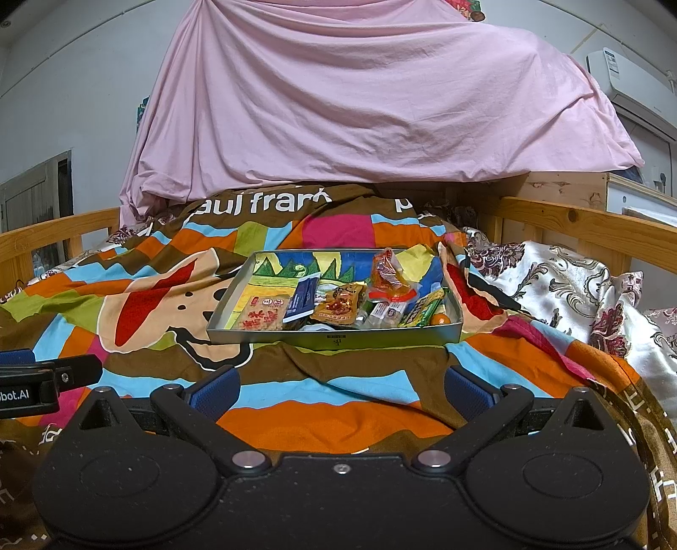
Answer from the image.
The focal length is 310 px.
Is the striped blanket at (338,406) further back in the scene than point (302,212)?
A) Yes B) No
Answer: B) No
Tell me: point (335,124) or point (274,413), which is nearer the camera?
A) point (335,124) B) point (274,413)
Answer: B) point (274,413)
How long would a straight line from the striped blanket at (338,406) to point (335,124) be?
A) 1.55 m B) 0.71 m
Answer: B) 0.71 m
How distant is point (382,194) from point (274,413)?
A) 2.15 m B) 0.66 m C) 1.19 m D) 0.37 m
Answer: B) 0.66 m
